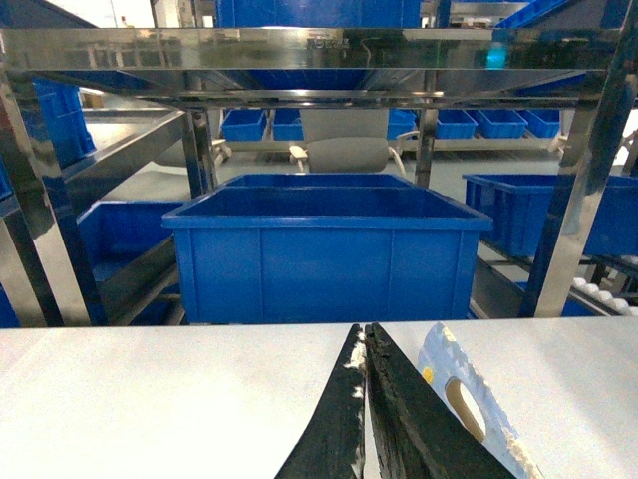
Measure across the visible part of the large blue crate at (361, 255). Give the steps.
Physical size ≈ 43.0 cm
Endpoints: (177, 255), (475, 255)
Size in the image = 475 − 177 = 298 px
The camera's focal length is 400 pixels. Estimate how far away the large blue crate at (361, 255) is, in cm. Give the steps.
Distance = focal length × physical size / size in the image = 400 × 43.0 / 298 = 57.7 cm
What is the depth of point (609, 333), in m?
0.518
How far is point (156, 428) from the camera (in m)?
0.387
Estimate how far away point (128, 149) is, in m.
0.770
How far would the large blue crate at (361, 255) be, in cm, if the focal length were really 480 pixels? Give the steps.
Distance = focal length × physical size / size in the image = 480 × 43.0 / 298 = 69.3 cm
